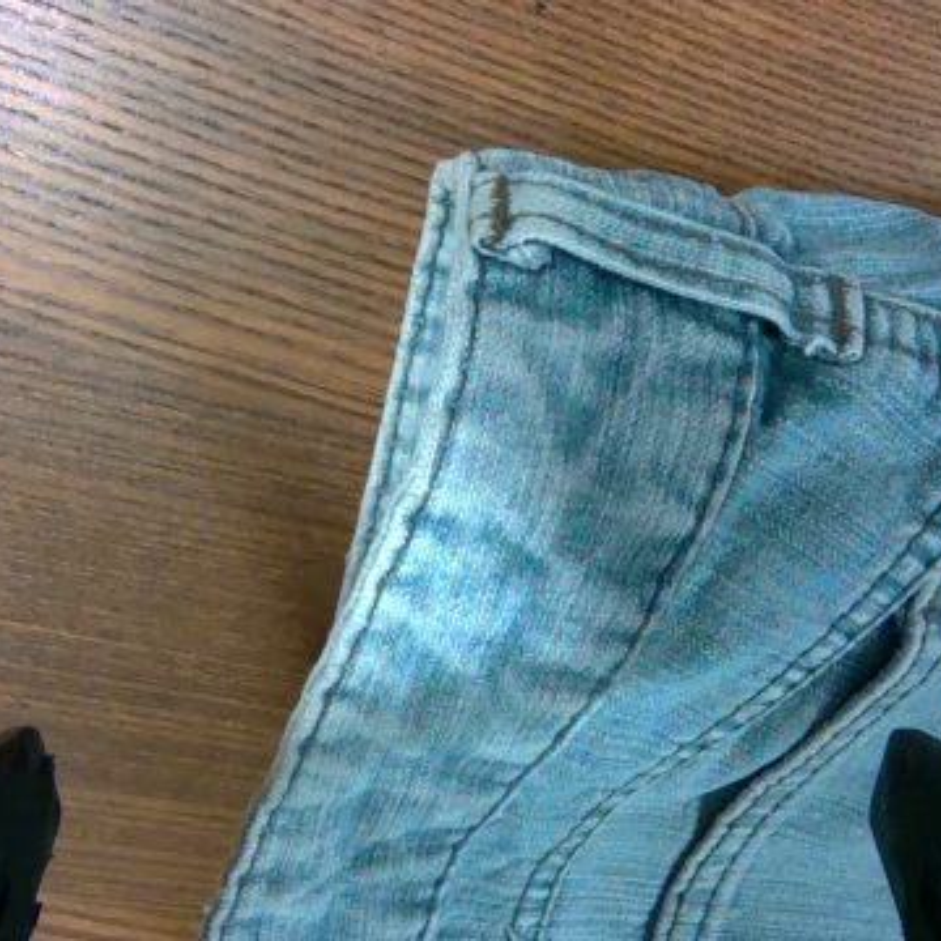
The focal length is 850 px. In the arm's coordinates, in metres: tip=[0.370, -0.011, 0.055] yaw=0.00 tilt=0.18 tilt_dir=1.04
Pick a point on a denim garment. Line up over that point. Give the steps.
Denim garment: at (840, 469)
Spot straight below the gripper: (447, 629)
Offset right in the picture ≈ 0.062 m
Offset up in the picture ≈ 0.022 m
Picture right, in the arm's axes = (cos(yaw), sin(yaw)) = (cos(0.00), sin(0.00)) = (1.000, 0.000)
Picture up, in the arm's axes = (-sin(yaw), cos(yaw)) = (0.000, 1.000)
Move = offset right × picture right + offset up × picture up = 0.062 × (1.000, 0.000) + 0.022 × (0.000, 1.000) = (0.062, 0.022) m
Target = tip + move = (0.370, -0.011) + (0.062, 0.022) = (0.432, 0.011) m
Length of the move = √(0.062² + 0.022²) = 0.066 m
Lined up to begin with (within 0.02 m)? 0.066 ≥ 0.02, so no
